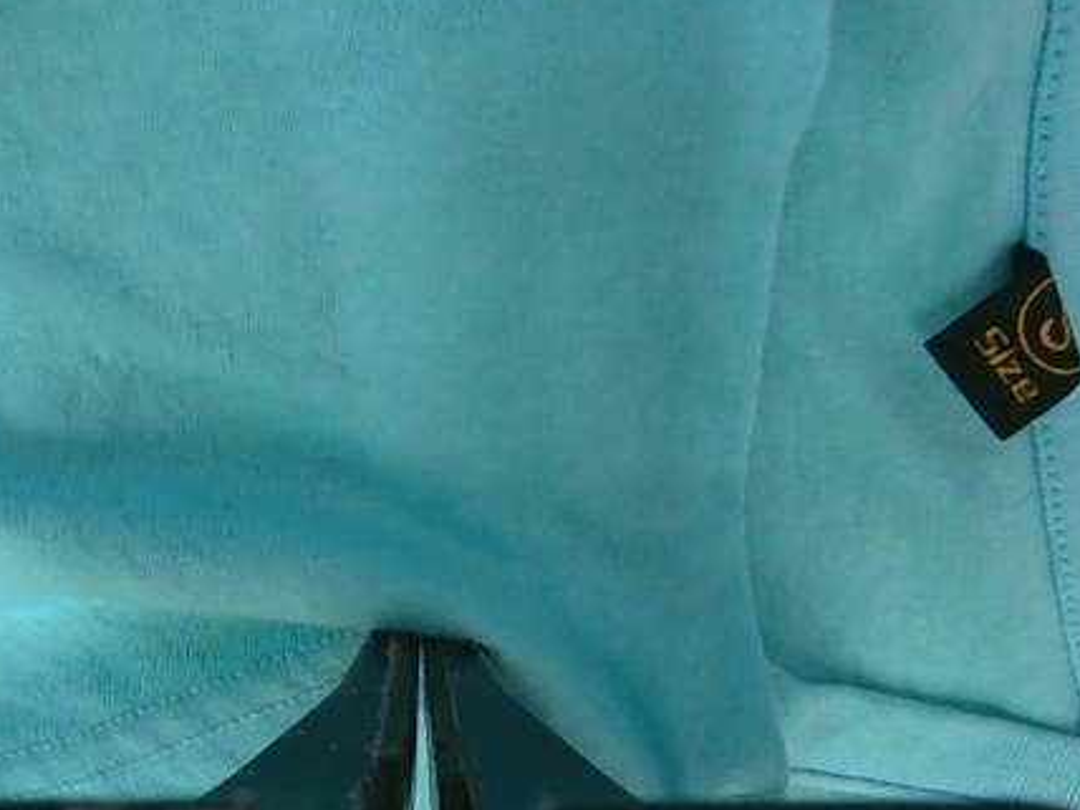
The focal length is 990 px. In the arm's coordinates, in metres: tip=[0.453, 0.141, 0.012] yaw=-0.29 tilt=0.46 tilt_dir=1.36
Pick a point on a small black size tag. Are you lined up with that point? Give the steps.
Small black size tag: at (1005, 344)
Going straight down, the gripper lands at: (419, 634)
Error right in the image ≈ 0.076 m
Error up in the image ≈ 0.045 m
Image right, in the arm's axes = (cos(yaw), sin(yaw)) = (cos(-0.29), sin(-0.29)) = (0.958, -0.286)
Image up, in the arm's axes = (-sin(yaw), cos(yaw)) = (0.286, 0.958)
Move = error right * image right + error up * image up = 0.076 * (0.958, -0.286) + 0.045 * (0.286, 0.958) = (0.086, 0.021) m
Goal = tip + move = (0.453, 0.141) + (0.086, 0.021) = (0.539, 0.162) m
Length of the move = sqrt(0.086^2 + 0.021^2) = 0.089 m
Lined up (within 0.02 m)? 0.089 >= 0.02, so no
